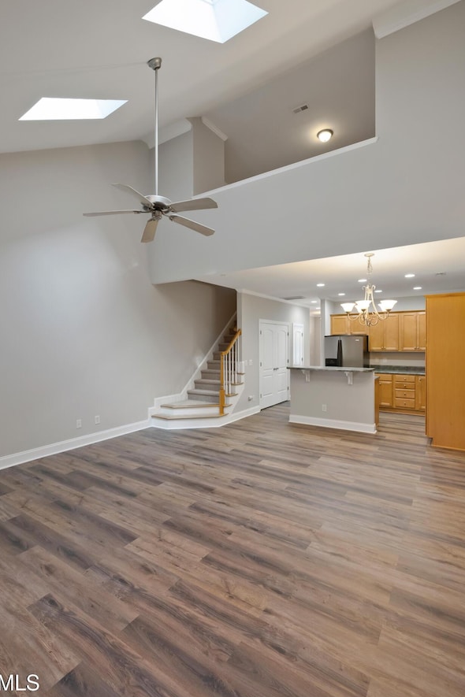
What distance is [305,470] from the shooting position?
4208 mm

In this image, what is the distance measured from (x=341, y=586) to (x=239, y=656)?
824 millimetres

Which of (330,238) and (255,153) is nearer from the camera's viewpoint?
(330,238)

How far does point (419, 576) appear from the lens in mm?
2321

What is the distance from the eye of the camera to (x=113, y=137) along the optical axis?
5.16 m

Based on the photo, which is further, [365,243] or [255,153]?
[255,153]

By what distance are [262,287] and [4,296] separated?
4.24 metres

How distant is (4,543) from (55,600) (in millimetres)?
951

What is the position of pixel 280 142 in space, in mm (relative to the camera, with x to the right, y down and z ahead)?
(869, -3746, 6177)

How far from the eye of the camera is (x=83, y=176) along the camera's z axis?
508 cm

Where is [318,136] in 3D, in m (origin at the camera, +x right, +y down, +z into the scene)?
(1.53, -3.76, 6.01)

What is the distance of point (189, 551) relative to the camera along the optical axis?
2600 mm

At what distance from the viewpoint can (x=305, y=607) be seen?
2060 millimetres

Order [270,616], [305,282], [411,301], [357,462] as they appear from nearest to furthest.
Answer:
[270,616] < [357,462] < [305,282] < [411,301]

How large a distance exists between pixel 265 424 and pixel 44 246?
15.1 feet

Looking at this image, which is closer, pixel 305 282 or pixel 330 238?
pixel 330 238

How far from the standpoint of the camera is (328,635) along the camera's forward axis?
1866 mm

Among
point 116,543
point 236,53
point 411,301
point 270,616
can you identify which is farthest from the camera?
point 411,301

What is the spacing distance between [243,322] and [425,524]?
4.83 metres

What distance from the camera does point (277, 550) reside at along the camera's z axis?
8.56 ft

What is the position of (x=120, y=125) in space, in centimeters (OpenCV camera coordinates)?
(-156, -310, 472)

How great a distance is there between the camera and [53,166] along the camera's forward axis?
473cm

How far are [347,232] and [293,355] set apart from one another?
17.6 ft
